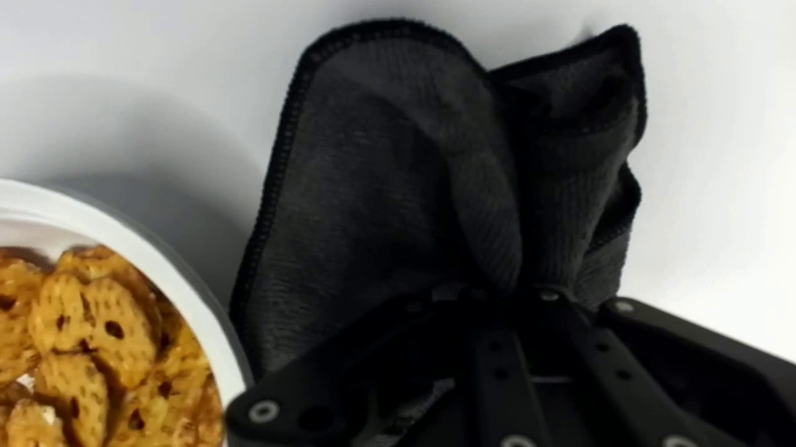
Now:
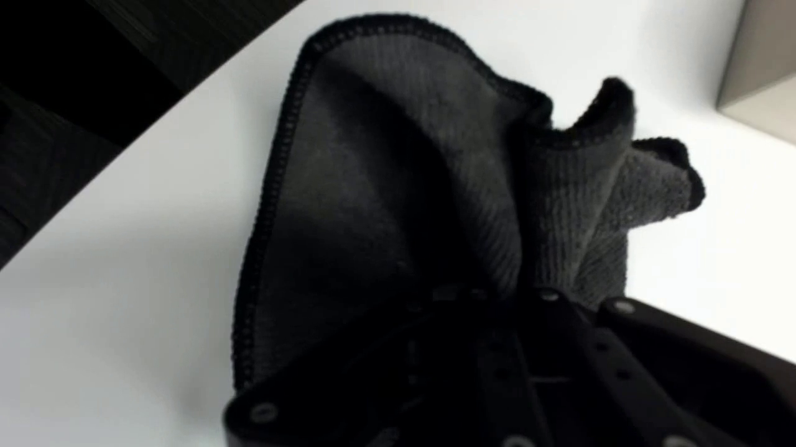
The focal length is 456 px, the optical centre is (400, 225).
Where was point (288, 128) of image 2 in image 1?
moved
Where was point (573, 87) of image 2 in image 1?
out of view
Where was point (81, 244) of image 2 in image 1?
out of view
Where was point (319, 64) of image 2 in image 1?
moved
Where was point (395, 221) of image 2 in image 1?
moved
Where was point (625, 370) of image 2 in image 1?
on the gripper
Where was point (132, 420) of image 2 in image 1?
out of view
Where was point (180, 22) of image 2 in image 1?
out of view
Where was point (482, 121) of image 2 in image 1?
moved
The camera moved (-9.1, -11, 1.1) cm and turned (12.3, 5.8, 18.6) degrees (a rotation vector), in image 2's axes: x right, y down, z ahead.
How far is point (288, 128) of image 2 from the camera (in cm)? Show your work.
Match in image 1: it moved, so can't triangulate
Depth by eye ≈ 13.0 cm
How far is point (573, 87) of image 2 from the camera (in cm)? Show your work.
Match in image 1: out of view, so can't triangulate
Depth by eye ≈ 19.1 cm
